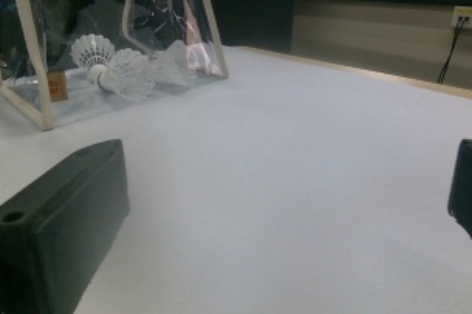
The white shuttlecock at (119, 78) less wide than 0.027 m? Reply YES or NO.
NO

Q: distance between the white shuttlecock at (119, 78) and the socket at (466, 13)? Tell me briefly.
roughly 1.245 m

